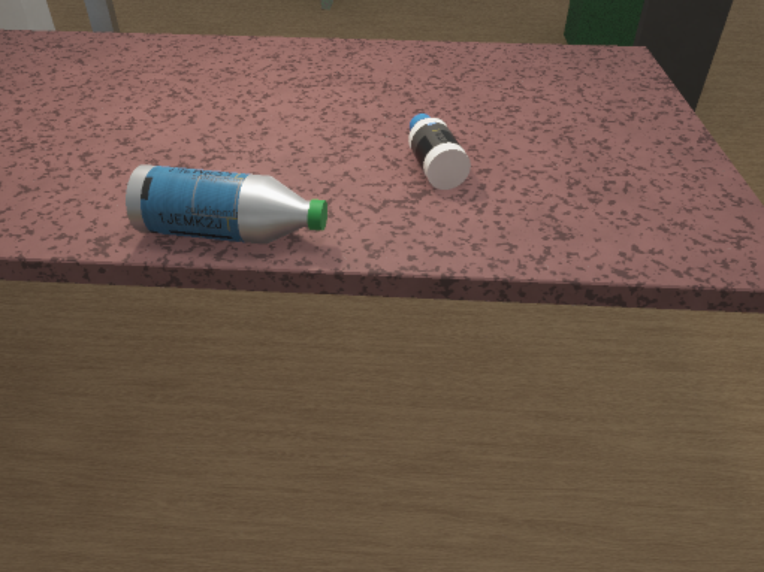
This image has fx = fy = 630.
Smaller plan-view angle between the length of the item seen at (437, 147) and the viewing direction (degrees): 14
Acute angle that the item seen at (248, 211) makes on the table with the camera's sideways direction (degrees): 9
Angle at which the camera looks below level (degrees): 40
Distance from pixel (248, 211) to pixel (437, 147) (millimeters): 229
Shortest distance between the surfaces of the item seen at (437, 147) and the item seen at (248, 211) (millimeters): 135
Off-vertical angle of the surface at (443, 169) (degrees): 0
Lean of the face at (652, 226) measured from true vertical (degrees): 90
